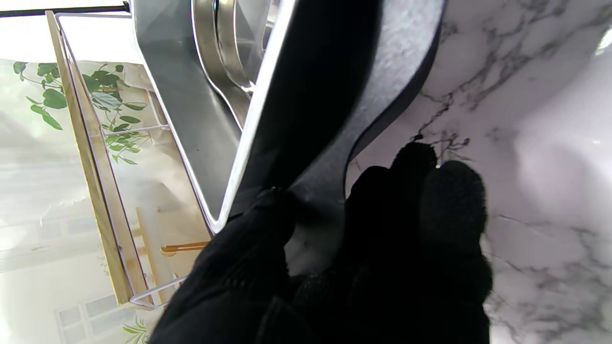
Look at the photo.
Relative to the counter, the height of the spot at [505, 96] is 0 mm.
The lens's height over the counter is 145 mm.
